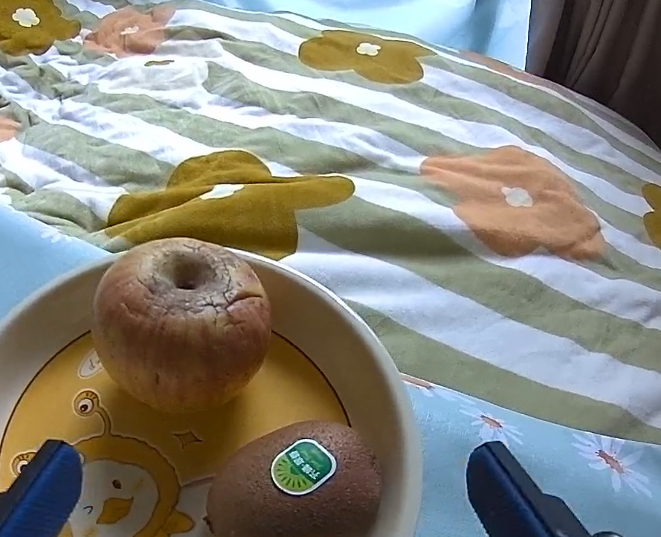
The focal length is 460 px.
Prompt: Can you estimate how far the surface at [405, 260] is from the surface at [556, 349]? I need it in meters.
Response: about 0.201 m

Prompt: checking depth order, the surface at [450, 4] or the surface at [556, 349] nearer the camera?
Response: the surface at [556, 349]

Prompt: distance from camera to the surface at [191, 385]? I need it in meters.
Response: about 0.150 m

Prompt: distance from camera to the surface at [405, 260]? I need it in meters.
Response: about 0.522 m

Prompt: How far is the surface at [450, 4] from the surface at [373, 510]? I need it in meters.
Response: about 1.378 m

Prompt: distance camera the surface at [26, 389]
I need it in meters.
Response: about 0.179 m

